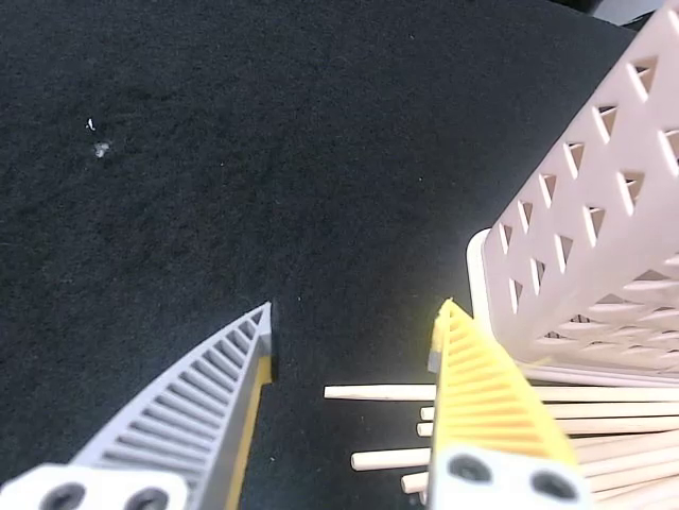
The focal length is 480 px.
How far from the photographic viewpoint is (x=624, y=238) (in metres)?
0.128

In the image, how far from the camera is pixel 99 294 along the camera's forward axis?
0.193 meters

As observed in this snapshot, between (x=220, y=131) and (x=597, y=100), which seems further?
(x=220, y=131)

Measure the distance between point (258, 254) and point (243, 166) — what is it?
0.051 meters

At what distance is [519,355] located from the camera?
189 millimetres

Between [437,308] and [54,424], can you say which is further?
[437,308]

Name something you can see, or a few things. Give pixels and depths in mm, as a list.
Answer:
- basket [594, 244]: 138 mm

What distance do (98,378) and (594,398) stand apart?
0.637 ft

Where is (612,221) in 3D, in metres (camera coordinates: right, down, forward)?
(0.078, -0.007, 0.132)

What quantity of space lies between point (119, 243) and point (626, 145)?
18.7 cm

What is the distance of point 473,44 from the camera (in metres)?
0.326

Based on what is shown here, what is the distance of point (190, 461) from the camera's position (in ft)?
0.252

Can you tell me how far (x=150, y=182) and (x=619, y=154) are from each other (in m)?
0.187

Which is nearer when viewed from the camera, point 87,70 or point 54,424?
point 54,424

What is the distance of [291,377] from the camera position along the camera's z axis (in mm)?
186

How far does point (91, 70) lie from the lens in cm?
25.8

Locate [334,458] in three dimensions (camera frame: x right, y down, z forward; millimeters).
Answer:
(3, 75, 173)

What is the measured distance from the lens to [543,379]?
0.656 ft
